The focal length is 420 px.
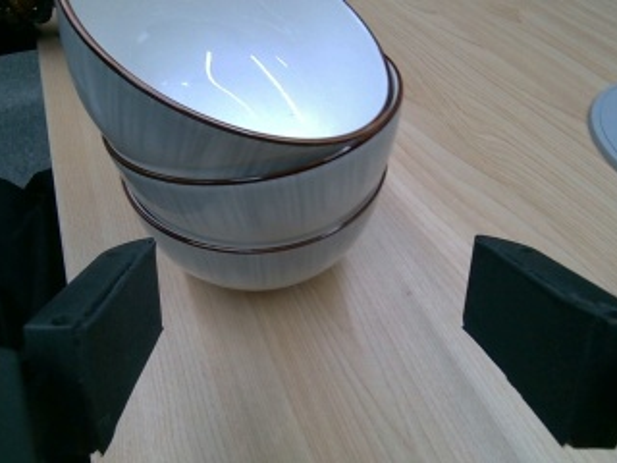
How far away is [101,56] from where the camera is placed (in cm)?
10.7

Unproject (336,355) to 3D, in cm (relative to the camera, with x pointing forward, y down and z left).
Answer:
(19.3, 5.7, -1.2)

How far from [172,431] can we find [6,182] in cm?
25.3

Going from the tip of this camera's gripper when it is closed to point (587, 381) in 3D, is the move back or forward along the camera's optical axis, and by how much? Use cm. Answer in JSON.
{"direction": "back", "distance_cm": 4.5}

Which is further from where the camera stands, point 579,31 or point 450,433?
point 579,31

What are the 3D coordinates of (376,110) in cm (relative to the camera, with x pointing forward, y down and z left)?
(15.4, -4.4, -2.4)

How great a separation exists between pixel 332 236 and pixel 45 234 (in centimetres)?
22.6

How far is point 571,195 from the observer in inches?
10.50

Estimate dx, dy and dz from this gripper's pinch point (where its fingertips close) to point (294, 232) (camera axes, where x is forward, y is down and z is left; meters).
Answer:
(0.032, -0.006, 0.005)

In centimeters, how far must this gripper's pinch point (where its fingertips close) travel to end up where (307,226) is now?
3.4

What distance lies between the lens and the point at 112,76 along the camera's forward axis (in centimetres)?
10.7

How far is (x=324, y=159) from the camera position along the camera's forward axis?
128 millimetres

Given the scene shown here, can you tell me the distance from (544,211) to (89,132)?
29.6 cm

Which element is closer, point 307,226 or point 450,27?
point 307,226

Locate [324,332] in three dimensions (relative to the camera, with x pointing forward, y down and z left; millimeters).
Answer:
(200, 48, -7)

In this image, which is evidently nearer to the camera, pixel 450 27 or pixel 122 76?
pixel 122 76

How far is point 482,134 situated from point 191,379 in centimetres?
24.7

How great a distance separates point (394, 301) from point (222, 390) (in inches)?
3.65

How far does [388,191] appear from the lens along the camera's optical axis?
0.850 feet

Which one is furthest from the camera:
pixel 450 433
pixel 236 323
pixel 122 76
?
pixel 236 323

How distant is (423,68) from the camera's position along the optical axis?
34.8 centimetres

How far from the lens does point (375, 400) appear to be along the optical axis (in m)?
0.18

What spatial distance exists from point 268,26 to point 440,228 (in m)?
0.14

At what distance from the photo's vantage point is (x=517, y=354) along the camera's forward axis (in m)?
0.08

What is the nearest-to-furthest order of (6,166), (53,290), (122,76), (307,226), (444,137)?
(122,76) → (307,226) → (53,290) → (444,137) → (6,166)

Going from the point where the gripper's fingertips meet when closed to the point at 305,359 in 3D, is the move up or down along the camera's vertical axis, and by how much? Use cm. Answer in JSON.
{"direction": "down", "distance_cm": 5.2}

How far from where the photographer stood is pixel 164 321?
19.8cm
